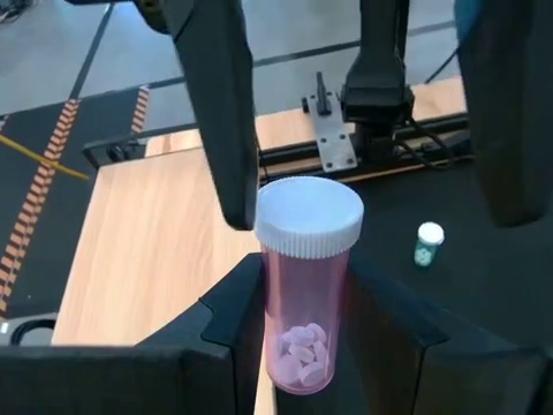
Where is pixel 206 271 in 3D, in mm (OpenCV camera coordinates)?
(-63, 58, 335)

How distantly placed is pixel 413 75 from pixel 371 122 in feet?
5.844

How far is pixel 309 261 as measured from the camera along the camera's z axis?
0.287 ft

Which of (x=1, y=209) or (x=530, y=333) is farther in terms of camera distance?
(x=1, y=209)

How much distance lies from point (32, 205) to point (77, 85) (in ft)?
3.851

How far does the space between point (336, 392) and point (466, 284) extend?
0.194 metres

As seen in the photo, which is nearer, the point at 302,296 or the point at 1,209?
the point at 302,296

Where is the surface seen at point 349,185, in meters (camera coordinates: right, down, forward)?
(0.107, -0.033, 0.550)

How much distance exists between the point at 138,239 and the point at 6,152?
2498 mm

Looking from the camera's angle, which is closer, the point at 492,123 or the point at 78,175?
the point at 492,123

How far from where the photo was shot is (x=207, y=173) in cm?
40.9

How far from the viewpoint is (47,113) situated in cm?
248.6

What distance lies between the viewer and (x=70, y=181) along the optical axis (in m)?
1.981

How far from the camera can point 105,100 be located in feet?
8.148

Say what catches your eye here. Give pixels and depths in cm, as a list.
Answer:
- pink medicine bottle (303,311): 9.7 cm
- pale wooden shelf (152,231): 37.4 cm
- white cap (308,214): 8.6 cm

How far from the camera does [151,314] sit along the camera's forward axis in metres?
0.318

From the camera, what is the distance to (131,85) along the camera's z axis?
8.365ft

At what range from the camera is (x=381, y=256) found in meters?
0.474
